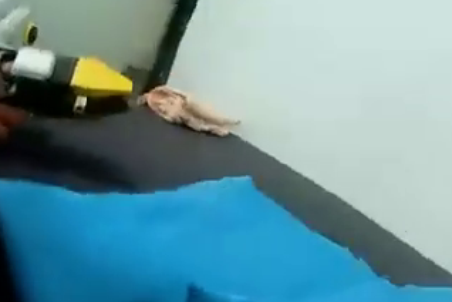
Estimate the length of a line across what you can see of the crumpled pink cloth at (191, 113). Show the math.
Real span ≈ 22.8 cm
Endpoints: (146, 94), (231, 130)
Span in pixels = √((231 - 146)² + (130 - 94)²) = 92 px
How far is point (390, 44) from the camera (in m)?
0.520
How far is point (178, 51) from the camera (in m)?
0.951
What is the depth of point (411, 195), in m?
0.520
